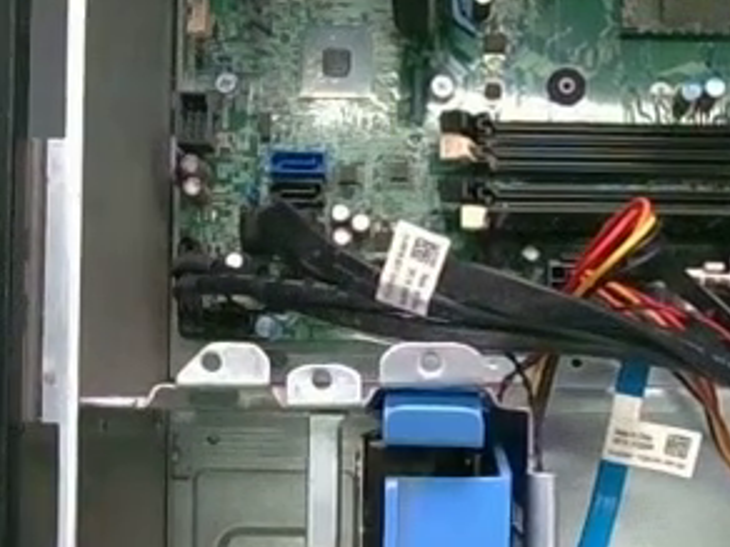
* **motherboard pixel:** x=631, y=26
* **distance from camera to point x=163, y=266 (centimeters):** 29
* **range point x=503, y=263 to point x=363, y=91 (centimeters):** 7
